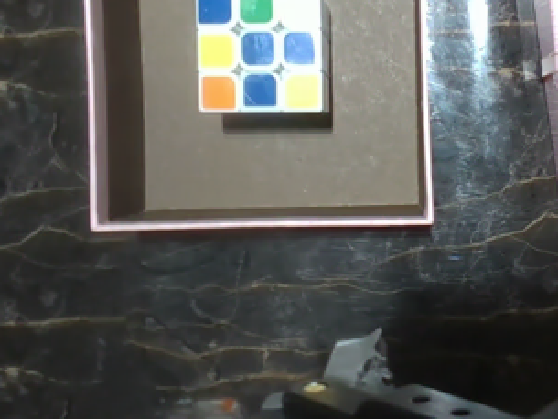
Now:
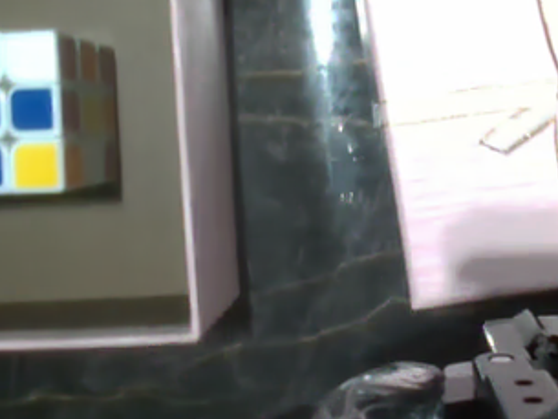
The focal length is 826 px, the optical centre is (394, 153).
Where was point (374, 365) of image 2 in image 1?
[530, 267]
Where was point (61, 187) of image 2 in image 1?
[320, 109]
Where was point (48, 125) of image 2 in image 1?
[312, 61]
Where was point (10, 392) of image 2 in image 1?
[236, 281]
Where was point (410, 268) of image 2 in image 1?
out of view
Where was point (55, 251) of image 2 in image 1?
[278, 168]
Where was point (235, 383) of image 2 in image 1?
[418, 278]
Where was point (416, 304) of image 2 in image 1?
out of view
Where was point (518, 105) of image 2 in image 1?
out of view
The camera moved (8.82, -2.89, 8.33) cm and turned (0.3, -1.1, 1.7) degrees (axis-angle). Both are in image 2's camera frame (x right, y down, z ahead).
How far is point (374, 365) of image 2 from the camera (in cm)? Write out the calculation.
Same point in image 1: (530, 267)
Lens distortion: small
Corrected for the turn = (530, 267) rotated by (-0.3, 1.1, -1.7) degrees = (550, 267)
Shift in x = 550 - 374 = 176 px
Pixels from centre = 550 - 394 = 156 px
Depth = (focal length · move right - pixels from centre · move ahead) / shift = (826 · 8.82 - 156 · 8.33) / 176 = (7285.32 - 1299.48) / 176 = 5985.84 / 176 = 34.0 cm
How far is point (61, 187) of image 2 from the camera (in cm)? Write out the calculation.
Same point in image 1: (320, 109)
Lens distortion: small
Corrected for the turn = (320, 109) rotated by (-0.3, 1.1, -1.7) degrees = (335, 115)
Shift in x = 335 - 61 = 274 px
Pixels from centre = 335 - 394 = -59 px
Depth = (focal length · move right - pixels from centre · move ahead) / shift = (826 · 8.82 - (-59) · 8.33) / 274 = (7285.32 - (-491.47)) / 274 = 7776.79 / 274 = 28.4 cm
